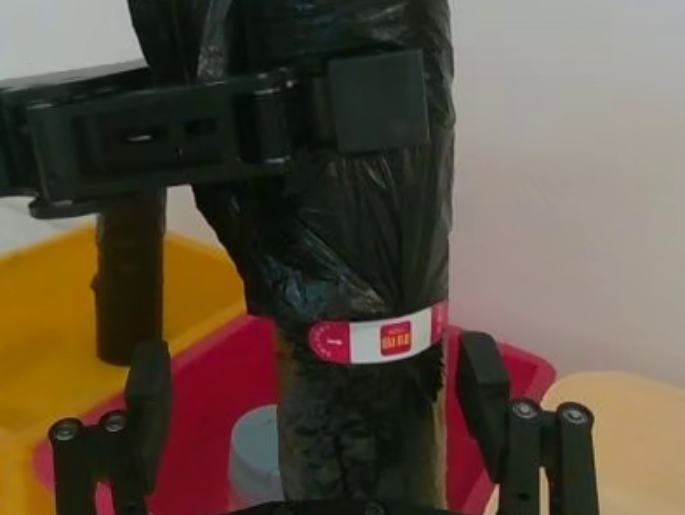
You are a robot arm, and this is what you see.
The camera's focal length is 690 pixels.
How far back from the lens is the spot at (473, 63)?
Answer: About 42.5 centimeters
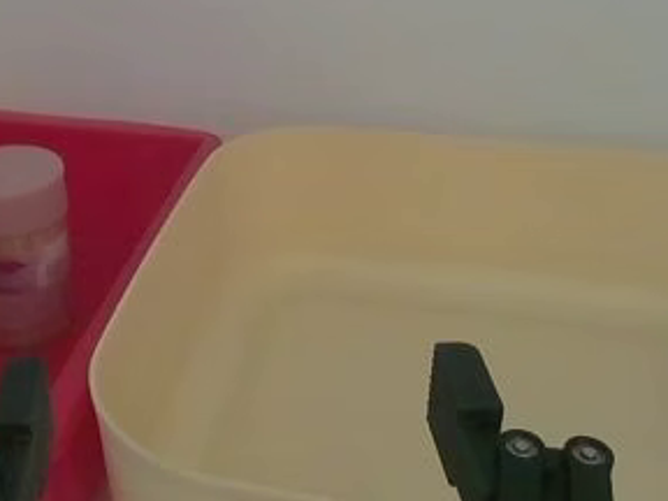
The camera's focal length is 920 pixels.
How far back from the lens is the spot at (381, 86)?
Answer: About 47.9 centimeters
